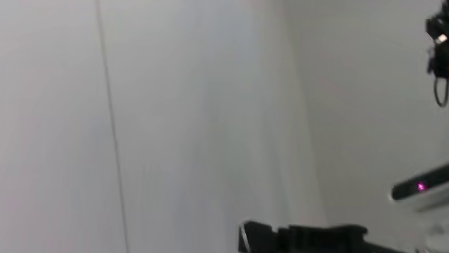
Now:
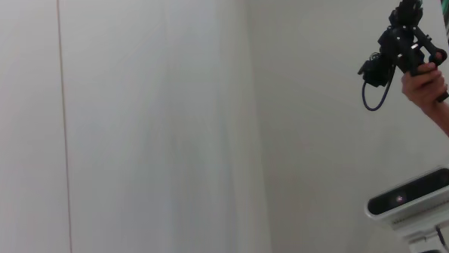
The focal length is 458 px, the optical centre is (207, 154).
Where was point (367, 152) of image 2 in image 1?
[422, 149]
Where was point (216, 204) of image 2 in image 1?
[266, 209]
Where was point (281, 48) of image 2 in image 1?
[324, 53]
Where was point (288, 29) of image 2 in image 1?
[331, 33]
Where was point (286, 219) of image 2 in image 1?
[343, 222]
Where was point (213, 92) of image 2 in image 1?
[256, 102]
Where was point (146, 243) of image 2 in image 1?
[198, 248]
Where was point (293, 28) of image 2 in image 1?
[335, 31]
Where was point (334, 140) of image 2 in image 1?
[387, 139]
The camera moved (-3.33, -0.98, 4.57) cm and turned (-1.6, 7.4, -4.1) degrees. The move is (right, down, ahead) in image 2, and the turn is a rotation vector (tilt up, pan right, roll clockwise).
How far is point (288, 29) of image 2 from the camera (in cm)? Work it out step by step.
In image 1: (331, 33)
Lens distortion: small
Corrected for the turn = (331, 33) rotated by (1.6, -7.4, 4.1) degrees = (279, 30)
Shift in x = 279 - 288 = -9 px, too small to triangulate
Estimated depth ≈ 169.5 cm
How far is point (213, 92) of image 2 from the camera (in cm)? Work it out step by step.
In image 1: (256, 102)
Lens distortion: small
Corrected for the turn = (256, 102) rotated by (1.6, -7.4, 4.1) degrees = (201, 91)
Shift in x = 201 - 213 = -12 px
Pixels from centre = 201 - 207 = -6 px
Depth = (focal length * move right - pixels from centre * move ahead) / shift = (458 * (-3.33) - (-6) * 4.57) / (-12) = (-1525.14 - (-27.42)) / (-12) = -1497.72 / (-12) = 124.8 cm
